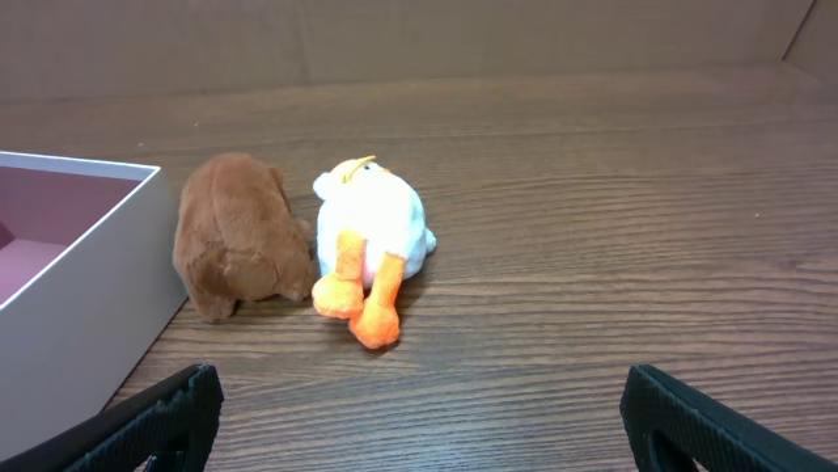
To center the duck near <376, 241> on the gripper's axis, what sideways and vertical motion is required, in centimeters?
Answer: 2.5 cm to the left, then 4.3 cm down
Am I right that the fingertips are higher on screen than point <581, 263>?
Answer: No
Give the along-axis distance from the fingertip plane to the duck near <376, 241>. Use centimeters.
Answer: Roughly 16.7 cm
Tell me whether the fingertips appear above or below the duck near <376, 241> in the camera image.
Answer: Below
